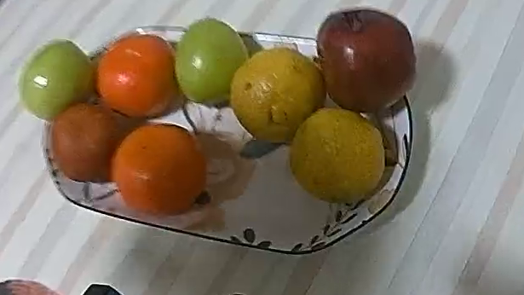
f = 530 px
For the dark red apple @ x=366, y=58, the width is 5.9 cm.
The real-world distance between the white patterned plate @ x=360, y=220 and the dark red apple @ x=366, y=58 is approximately 9.8 cm.
